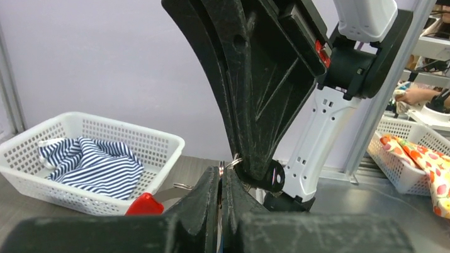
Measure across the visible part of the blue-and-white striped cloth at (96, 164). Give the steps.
Real size ~ 24.5 cm
Opposite edges: (38, 149), (140, 176)
Apparent size = sqrt((140 - 38)**2 + (176 - 149)**2) = 106 px
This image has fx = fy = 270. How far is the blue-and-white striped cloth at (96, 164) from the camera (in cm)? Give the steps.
Depth = focal length * real size / apparent size = 270 * 24.5 / 106 = 62.4 cm
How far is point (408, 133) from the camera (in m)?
1.016
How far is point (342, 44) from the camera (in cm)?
40.6
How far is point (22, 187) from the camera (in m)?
0.554
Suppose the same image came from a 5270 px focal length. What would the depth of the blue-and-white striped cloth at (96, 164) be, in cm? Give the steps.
Depth = focal length * real size / apparent size = 5270 * 24.5 / 106 = 1218.1 cm
